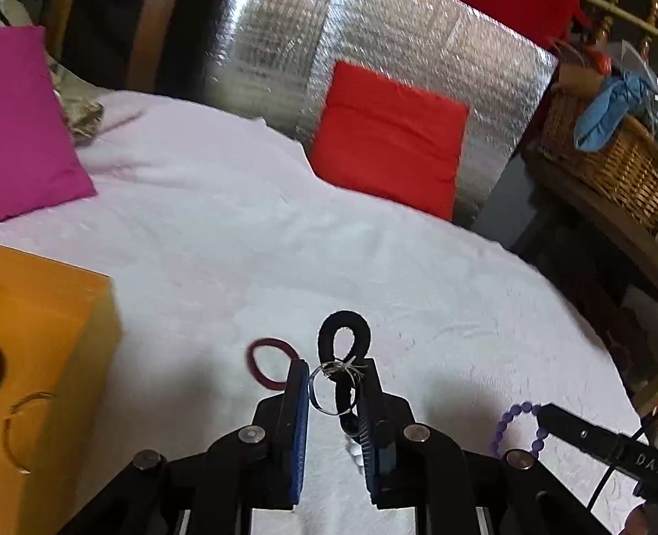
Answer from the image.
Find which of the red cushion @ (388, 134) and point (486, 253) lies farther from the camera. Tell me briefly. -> The red cushion @ (388, 134).
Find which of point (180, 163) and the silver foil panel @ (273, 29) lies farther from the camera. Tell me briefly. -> The silver foil panel @ (273, 29).
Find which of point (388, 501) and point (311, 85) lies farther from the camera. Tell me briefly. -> Point (311, 85).
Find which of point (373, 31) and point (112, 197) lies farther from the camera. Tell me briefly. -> Point (373, 31).
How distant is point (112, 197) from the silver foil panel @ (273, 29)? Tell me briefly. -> approx 70.5cm
